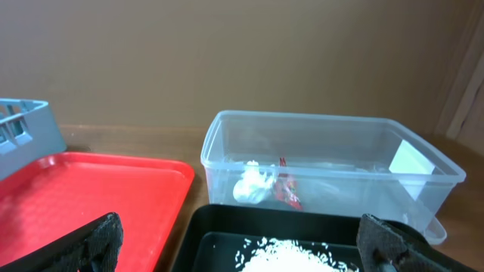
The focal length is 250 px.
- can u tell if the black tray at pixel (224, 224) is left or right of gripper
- The answer is left.
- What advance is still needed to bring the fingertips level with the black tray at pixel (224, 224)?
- About 173 mm.
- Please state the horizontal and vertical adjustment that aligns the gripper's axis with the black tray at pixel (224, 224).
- Go 21 mm left and 168 mm down.
